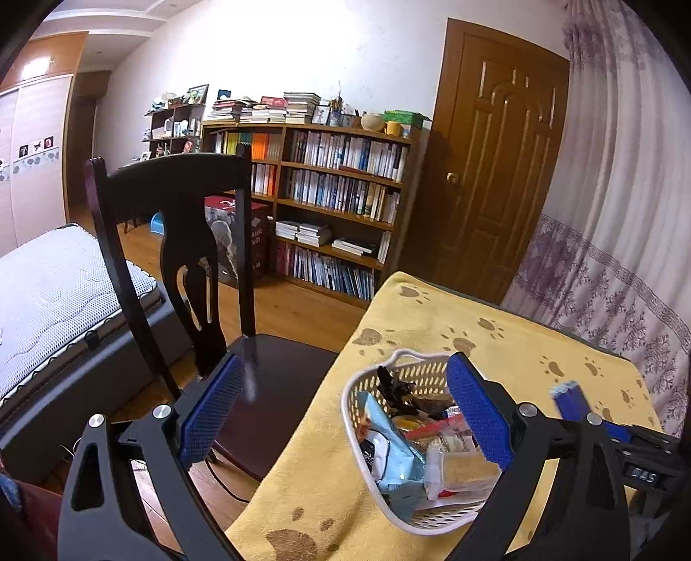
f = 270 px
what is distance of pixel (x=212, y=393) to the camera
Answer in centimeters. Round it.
8 centimeters.
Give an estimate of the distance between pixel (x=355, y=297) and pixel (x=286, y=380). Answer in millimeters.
1208 millimeters.
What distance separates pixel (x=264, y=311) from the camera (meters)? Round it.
1.58 meters.
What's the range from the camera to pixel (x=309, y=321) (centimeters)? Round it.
157 centimeters.
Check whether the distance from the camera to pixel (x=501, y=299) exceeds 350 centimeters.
No.
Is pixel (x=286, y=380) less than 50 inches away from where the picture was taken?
Yes.
